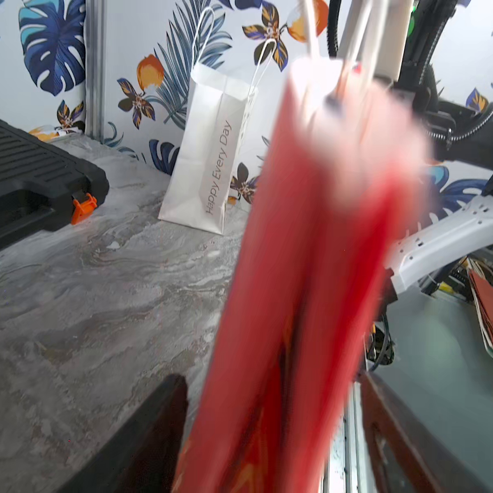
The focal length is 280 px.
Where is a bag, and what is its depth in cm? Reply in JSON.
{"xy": [221, 96], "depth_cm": 50.5}
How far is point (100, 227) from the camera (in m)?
0.505
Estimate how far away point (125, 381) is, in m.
0.329
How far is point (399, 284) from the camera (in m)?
0.431
